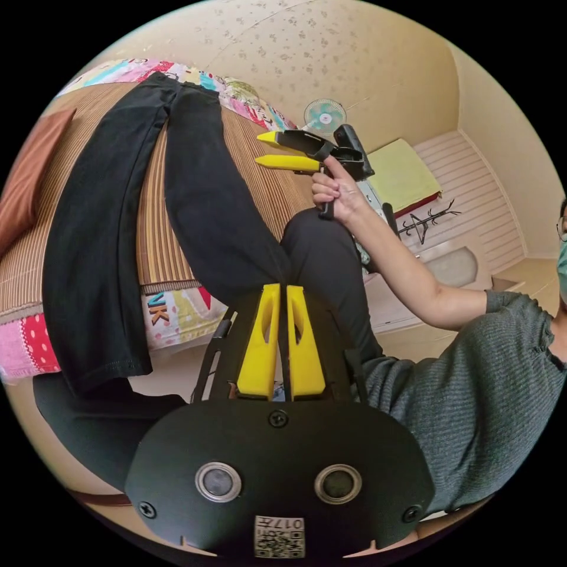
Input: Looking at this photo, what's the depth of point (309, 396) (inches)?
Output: 2.3 in
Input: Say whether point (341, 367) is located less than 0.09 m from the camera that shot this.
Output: yes
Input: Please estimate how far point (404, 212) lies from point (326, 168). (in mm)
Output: 2187 mm
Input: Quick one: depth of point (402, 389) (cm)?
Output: 20.3 cm
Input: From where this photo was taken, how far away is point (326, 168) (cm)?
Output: 25.6 cm
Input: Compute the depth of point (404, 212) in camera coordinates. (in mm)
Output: 1697 mm
